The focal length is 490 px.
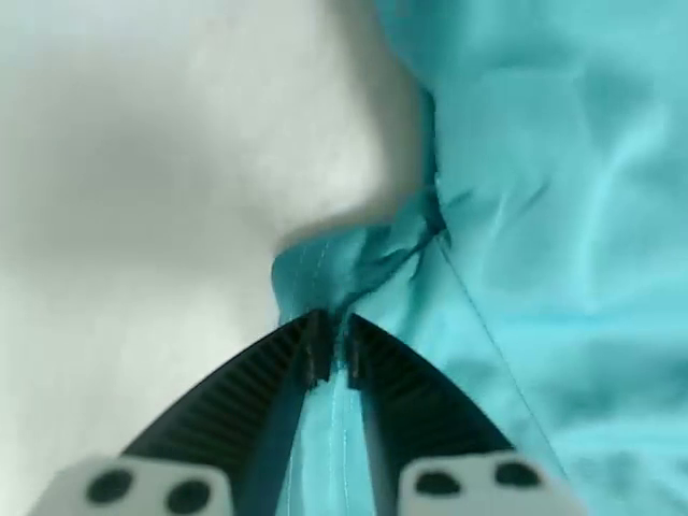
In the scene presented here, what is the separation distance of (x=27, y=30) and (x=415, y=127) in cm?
10.2

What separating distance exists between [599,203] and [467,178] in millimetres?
39

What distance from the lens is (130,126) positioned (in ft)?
0.43

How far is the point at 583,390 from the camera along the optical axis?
15.6cm

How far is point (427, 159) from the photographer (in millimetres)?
136

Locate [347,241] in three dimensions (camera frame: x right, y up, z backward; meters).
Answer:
(0.003, 0.003, -0.139)

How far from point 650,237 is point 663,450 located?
0.08m

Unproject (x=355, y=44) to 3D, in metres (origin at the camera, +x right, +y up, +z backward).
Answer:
(0.005, 0.054, -0.128)

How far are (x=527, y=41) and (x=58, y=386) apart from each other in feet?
0.56

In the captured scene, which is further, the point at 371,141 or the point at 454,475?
the point at 371,141

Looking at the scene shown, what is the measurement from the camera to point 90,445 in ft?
0.53

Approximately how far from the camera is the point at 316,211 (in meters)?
0.14

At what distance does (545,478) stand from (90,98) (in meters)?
0.13

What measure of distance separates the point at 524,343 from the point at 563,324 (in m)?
0.01

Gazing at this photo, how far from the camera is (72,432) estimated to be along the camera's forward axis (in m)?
0.16

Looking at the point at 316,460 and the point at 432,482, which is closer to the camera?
the point at 432,482

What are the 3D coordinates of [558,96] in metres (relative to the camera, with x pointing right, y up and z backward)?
(0.060, 0.042, -0.132)

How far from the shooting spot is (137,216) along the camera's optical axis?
13.8 centimetres

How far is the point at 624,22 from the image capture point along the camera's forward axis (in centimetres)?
12.8

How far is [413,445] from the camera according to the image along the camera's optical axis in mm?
84
